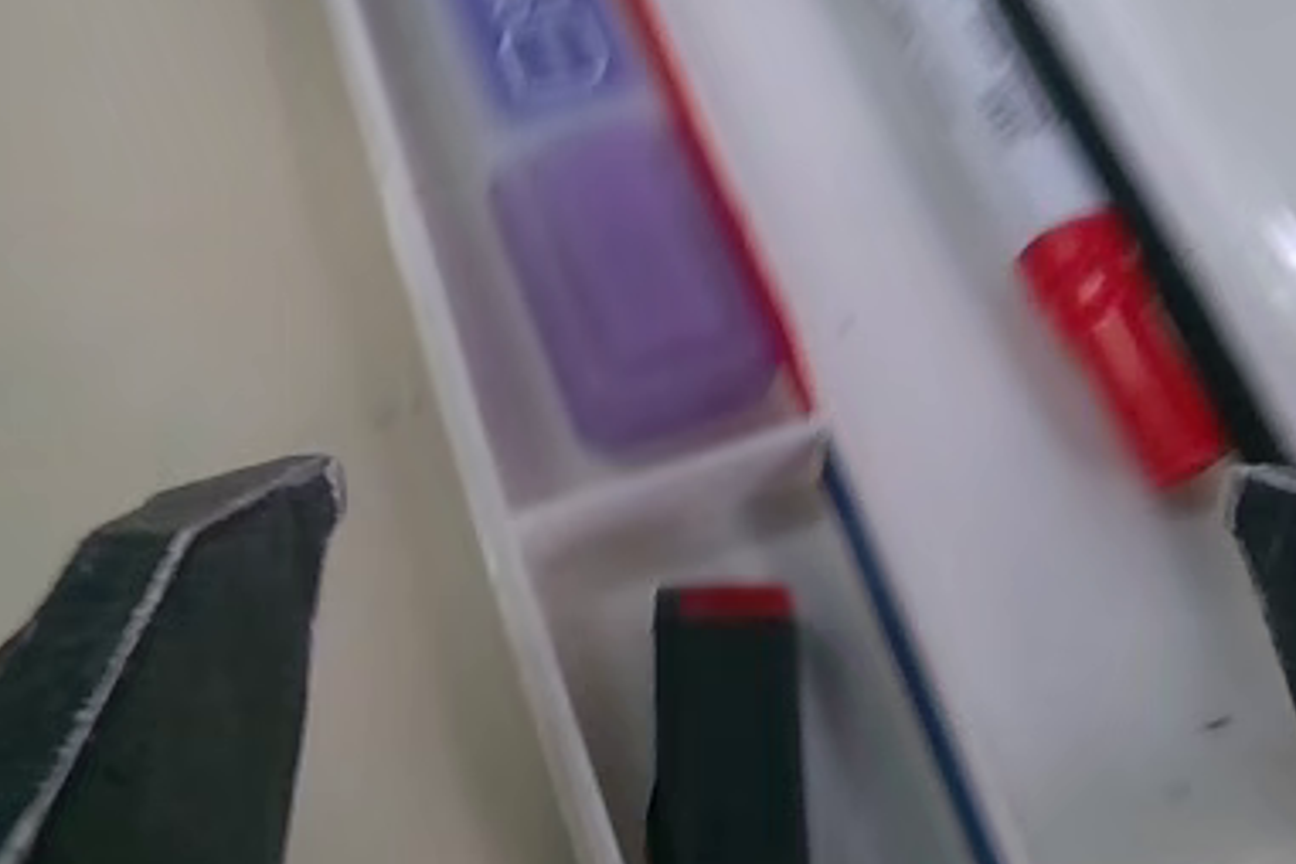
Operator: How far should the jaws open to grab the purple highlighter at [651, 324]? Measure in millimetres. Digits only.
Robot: 25
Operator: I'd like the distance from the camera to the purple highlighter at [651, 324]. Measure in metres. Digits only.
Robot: 0.157
